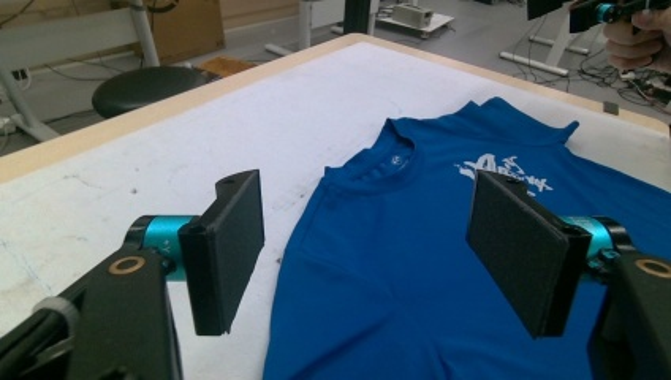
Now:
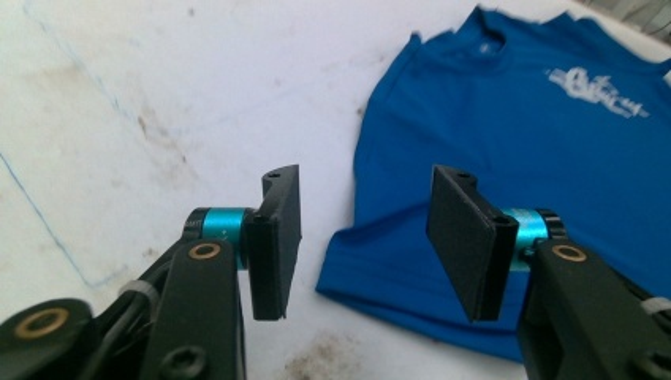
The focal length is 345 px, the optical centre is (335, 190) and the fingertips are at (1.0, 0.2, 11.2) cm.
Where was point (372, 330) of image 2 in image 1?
out of view
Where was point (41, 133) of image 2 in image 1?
out of view
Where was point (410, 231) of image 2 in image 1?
out of view
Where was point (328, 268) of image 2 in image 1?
out of view
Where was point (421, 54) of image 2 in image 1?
[334, 185]
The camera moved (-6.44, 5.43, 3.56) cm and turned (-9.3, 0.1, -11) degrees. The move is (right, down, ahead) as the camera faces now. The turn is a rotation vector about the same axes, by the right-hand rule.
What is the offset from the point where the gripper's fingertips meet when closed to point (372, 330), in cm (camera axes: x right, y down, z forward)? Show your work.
Same point in image 1: out of view, so can't triangulate
Depth by eye ≈ 14.1 cm
Right of the camera = (x - centre x) * depth / focal length = (372 - 335) * 14.1 / 345 = 1.5 cm
Down from the camera = (y - centre y) * depth / focal length = (330 - 190) * 14.1 / 345 = 5.7 cm
From the fingertips = (right, down, depth) - fingertips = (1.5, 5.7, 14.1) - (1.0, 0.2, 11.2) = (0.5, 5.5, 2.9) cm
Is that point where the fingertips would close? no
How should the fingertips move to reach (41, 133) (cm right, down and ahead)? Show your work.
Same point in image 1: out of view, so can't triangulate
Depth by eye ≈ 16.6 cm
Right of the camera ≈ -14.3 cm
Down from the camera ≈ -2.7 cm
From the fingertips = (right, down, depth) - fingertips = (-14.3, -2.7, 16.6) - (1.0, 0.2, 11.2) = (-15.3, -2.9, 5.4) cm
Is that point where the fingertips would close? no
